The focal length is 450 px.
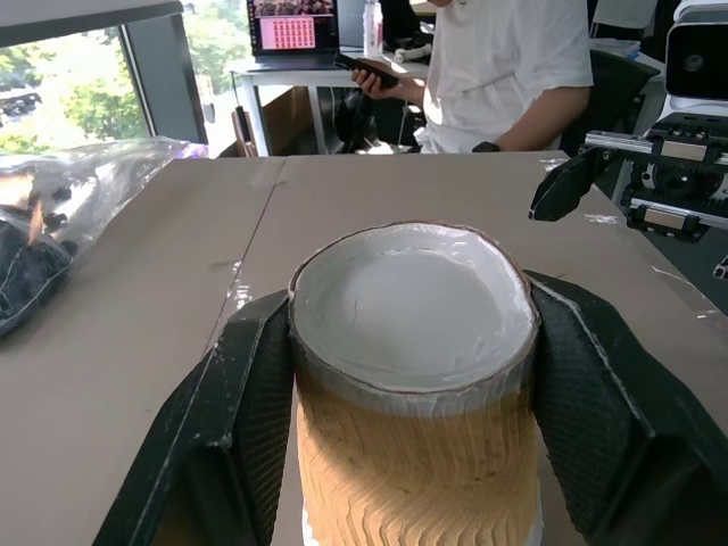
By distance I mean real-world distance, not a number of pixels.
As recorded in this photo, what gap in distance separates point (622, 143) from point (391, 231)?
18.0 cm

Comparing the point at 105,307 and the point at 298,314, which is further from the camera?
the point at 105,307

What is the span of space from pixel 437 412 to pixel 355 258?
4.5cm

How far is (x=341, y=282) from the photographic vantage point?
0.103m

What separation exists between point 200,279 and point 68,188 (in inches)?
7.80

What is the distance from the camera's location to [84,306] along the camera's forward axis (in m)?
0.357

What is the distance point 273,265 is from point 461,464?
0.336 m

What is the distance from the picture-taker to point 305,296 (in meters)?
0.099

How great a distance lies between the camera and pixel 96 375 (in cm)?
29.6

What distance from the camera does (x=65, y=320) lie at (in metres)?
0.344

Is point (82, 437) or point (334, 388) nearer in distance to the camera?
point (334, 388)

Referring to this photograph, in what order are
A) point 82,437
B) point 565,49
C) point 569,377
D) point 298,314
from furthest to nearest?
point 565,49
point 82,437
point 298,314
point 569,377

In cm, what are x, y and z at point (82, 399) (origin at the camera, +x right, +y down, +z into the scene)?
(-17.7, 8.0, 28.0)

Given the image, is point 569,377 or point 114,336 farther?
point 114,336

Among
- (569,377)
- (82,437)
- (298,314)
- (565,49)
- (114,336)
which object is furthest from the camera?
(565,49)

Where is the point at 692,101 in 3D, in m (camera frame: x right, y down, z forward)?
(0.158, -0.083, 0.215)

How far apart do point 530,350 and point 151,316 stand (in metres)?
0.330

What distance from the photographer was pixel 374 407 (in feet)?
0.256

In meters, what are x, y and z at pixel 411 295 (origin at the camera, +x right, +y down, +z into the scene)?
(0.010, 0.005, 0.097)

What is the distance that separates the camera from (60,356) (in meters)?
0.312

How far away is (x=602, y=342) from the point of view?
6.6cm

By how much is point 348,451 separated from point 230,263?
1.127 ft

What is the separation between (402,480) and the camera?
0.085m
